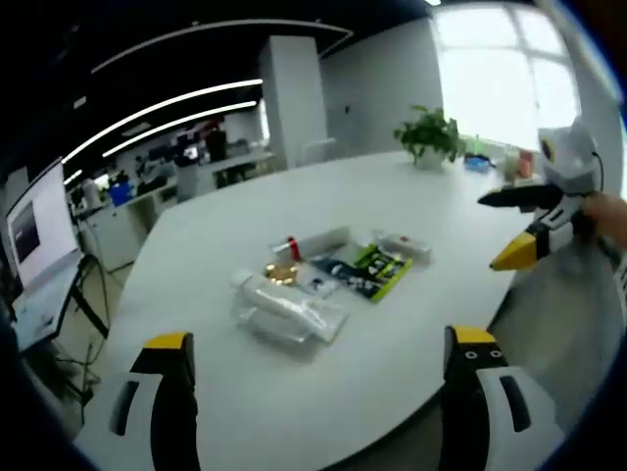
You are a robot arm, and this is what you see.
depth from camera for the spot at (329, 346) -> 9 inches
Which one is deeper in the image, the spot at (387, 294) or the spot at (308, 174)? -> the spot at (308, 174)
For this image, is the spot at (140, 227) less than 150 inches away from the camera? -> yes
How much distance lies between the spot at (451, 198) and the spot at (329, 346), point to point? -> 24 inches
